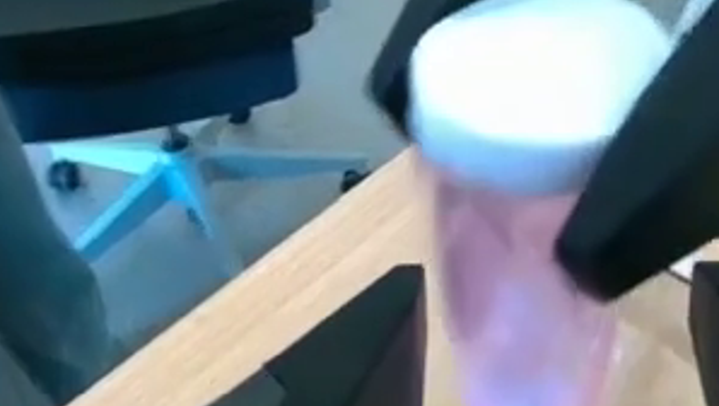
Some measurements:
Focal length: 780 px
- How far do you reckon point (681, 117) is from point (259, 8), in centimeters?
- 105 cm
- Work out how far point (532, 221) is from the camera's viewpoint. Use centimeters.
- 8 cm
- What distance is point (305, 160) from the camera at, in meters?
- 1.65 m
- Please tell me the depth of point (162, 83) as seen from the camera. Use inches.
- 44 in
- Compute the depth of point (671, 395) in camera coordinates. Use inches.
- 9 in
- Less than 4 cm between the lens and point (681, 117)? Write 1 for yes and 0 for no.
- 0
